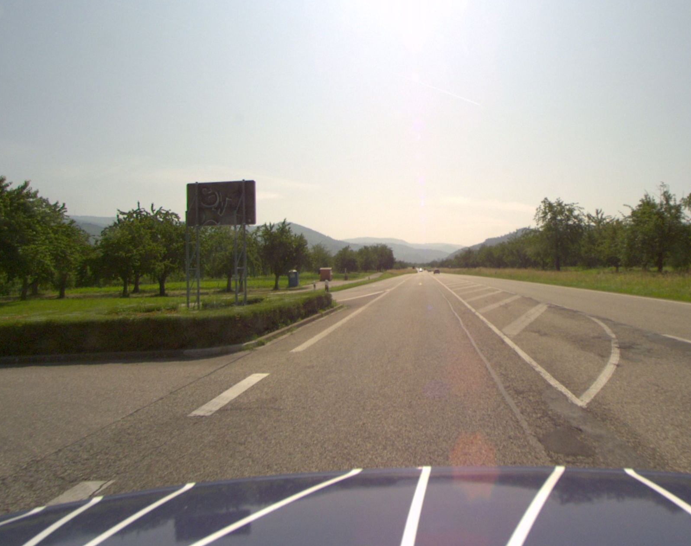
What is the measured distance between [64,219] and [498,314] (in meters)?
37.9

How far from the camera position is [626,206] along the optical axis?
93.6 ft

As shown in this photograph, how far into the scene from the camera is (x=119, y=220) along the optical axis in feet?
129

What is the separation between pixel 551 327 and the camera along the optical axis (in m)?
9.43

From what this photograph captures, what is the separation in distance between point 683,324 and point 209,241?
4064 centimetres

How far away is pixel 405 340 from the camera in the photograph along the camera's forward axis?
905 cm

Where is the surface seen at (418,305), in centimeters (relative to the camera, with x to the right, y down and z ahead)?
(326, 141, 1667)

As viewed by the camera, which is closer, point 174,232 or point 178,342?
point 178,342

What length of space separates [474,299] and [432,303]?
8.56 feet

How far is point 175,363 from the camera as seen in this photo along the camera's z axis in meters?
8.17

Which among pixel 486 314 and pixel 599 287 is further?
pixel 599 287

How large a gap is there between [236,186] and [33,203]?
2350 cm

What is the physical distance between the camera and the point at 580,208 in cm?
4724

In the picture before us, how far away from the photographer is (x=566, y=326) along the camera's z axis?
30.6 ft

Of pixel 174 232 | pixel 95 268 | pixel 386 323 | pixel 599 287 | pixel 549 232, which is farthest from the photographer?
pixel 549 232

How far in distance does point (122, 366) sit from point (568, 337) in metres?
9.07

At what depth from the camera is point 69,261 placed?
35660mm

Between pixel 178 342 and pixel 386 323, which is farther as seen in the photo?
pixel 386 323

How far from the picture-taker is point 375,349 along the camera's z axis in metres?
8.20

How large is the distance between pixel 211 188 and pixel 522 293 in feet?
54.1

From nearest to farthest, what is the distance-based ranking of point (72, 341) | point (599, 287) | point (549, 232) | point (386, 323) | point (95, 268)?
point (72, 341) → point (386, 323) → point (599, 287) → point (95, 268) → point (549, 232)

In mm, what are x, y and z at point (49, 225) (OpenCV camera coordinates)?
(-19981, -3364, 32714)

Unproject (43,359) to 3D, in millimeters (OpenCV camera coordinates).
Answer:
(-5633, 1666, 9072)
